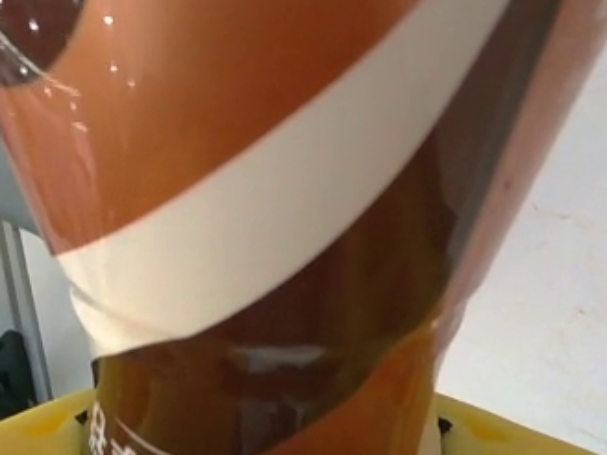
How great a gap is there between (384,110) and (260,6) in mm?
11

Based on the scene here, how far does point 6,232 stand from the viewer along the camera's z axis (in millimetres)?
635

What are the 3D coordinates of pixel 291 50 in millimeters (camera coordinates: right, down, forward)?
(-1, -12, 47)

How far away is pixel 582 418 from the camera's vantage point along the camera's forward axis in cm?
27.6

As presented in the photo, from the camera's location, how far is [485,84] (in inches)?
2.06

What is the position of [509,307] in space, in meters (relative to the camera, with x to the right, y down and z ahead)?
(0.086, 0.033, 0.312)

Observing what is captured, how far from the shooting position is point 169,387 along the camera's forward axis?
61mm

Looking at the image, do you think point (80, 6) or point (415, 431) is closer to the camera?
point (80, 6)

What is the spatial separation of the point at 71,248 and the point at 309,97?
0.025m

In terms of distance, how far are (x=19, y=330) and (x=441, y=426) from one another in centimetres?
52.6

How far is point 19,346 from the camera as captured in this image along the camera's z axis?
1.740 ft

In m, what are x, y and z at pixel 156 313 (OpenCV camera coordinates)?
(-0.012, 0.007, 0.058)

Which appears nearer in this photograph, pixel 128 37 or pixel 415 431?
pixel 128 37

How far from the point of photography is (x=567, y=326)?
0.293m

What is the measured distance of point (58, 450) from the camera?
0.075 metres

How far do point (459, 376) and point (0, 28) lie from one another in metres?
0.286

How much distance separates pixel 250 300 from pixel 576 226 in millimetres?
277

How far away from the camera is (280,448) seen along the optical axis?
0.202 ft

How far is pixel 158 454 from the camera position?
64mm

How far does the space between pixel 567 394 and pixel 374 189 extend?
0.256m

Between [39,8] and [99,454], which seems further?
[99,454]
